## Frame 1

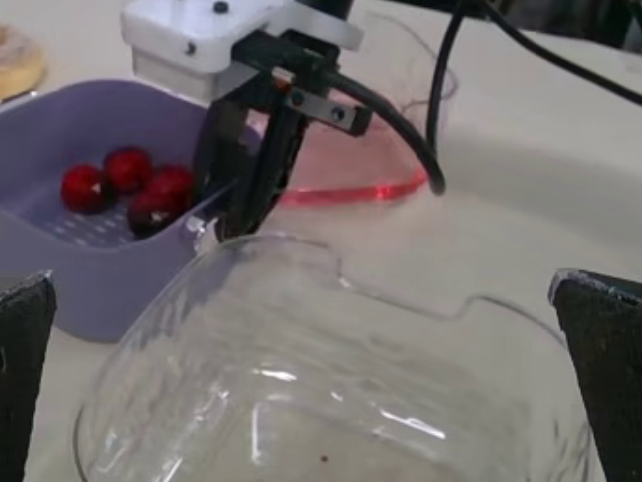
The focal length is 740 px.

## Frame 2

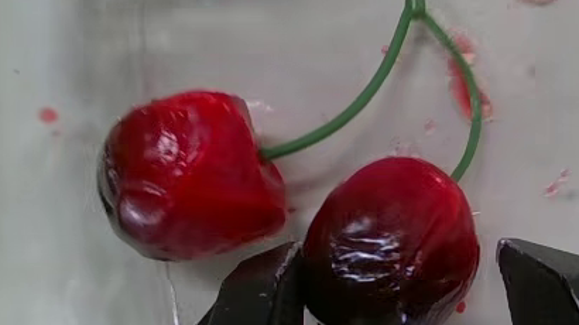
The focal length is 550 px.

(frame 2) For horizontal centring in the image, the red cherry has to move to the right.
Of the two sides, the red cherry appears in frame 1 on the left.
